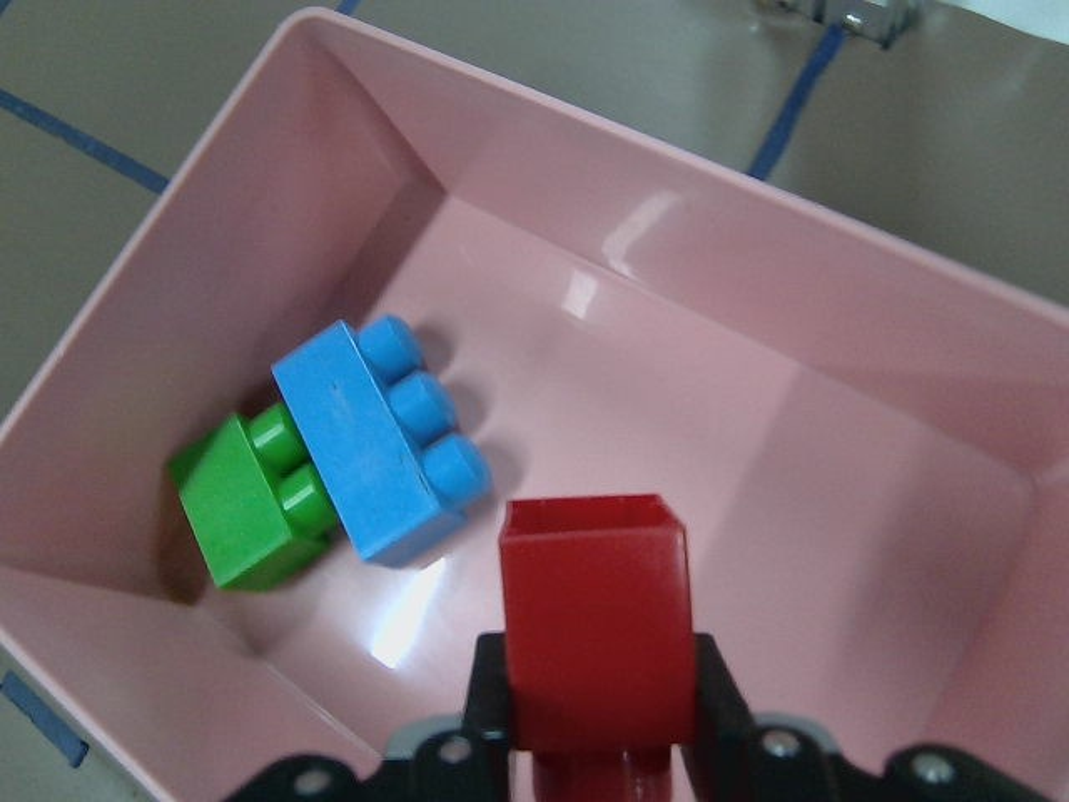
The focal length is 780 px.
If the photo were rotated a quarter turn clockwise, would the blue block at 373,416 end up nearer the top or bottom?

Top

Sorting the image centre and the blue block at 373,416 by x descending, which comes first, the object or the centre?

The centre

